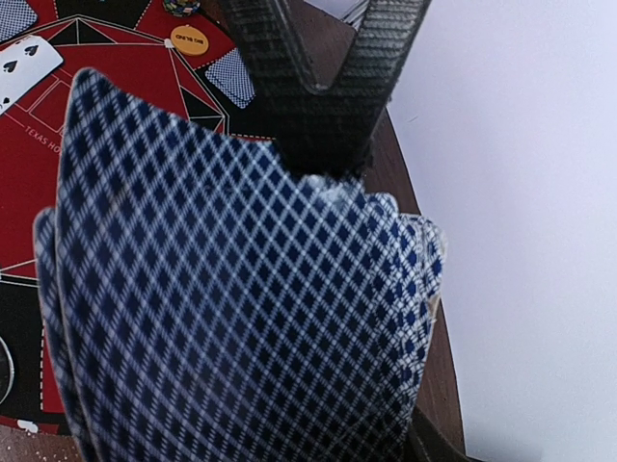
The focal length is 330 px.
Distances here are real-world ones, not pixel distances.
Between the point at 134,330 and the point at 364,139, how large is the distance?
0.052 metres

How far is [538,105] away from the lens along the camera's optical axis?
1.300ft

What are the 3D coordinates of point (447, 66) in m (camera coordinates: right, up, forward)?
(0.240, 0.289, 0.503)

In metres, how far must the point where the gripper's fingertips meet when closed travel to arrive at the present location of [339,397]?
0.039

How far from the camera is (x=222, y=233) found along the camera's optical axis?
0.173ft

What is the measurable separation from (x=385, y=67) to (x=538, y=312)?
501 mm

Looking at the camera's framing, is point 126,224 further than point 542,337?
No

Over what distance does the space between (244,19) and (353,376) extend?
7.2 cm

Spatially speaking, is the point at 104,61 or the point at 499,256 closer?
the point at 104,61

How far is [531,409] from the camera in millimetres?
389

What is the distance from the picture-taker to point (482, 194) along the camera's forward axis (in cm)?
47.3

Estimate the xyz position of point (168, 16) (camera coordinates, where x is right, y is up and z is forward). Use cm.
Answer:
(-17.3, 25.3, 30.8)

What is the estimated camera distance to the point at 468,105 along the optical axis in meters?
0.483

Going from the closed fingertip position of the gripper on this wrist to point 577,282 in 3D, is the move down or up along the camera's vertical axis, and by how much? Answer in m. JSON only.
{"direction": "down", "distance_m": 0.023}

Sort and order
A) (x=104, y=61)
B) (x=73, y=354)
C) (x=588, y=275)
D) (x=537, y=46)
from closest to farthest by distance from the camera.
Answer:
1. (x=73, y=354)
2. (x=104, y=61)
3. (x=588, y=275)
4. (x=537, y=46)

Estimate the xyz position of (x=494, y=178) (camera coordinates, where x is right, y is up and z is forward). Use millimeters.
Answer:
(284, 78, 458)

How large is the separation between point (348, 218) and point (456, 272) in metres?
0.504

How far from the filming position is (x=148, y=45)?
28.3 centimetres

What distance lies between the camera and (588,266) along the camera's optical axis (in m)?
0.348

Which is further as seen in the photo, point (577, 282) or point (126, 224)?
point (577, 282)

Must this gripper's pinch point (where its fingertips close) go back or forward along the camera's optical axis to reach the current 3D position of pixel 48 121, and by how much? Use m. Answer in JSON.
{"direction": "forward", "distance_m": 0.108}

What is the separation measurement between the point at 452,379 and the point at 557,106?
0.471m

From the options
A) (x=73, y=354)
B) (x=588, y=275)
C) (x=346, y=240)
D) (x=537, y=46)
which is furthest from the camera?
(x=537, y=46)

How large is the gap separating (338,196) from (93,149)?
45 mm

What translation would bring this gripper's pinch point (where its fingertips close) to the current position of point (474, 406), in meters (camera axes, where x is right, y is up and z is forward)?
(0.277, -0.254, 0.369)

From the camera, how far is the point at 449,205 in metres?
0.514

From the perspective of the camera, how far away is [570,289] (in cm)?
36.8
